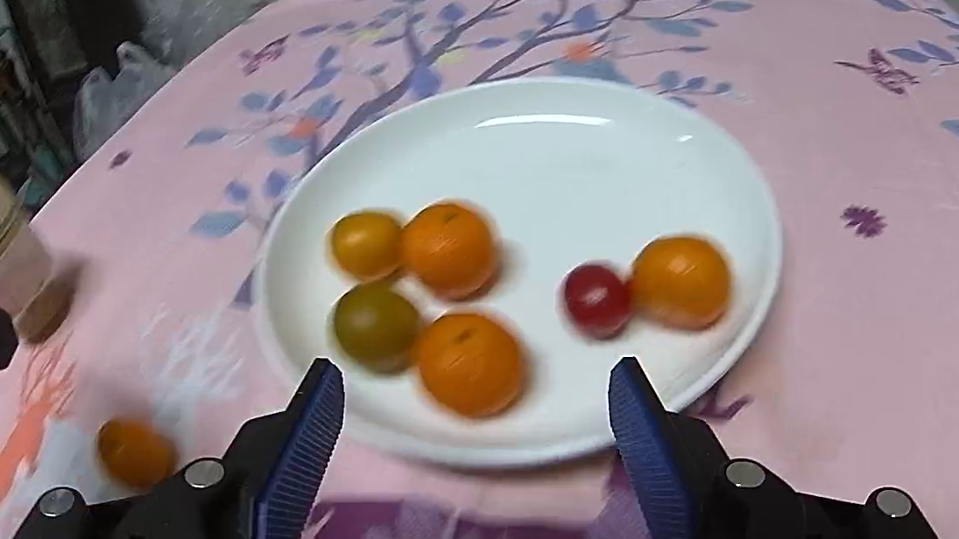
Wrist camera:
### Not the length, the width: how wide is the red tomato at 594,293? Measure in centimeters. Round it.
3 cm

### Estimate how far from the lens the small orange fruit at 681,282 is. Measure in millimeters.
194 mm

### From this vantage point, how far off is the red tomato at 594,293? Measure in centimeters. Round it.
21 cm

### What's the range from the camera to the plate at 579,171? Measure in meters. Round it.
0.31 m

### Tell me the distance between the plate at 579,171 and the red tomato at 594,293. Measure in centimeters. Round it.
11 cm

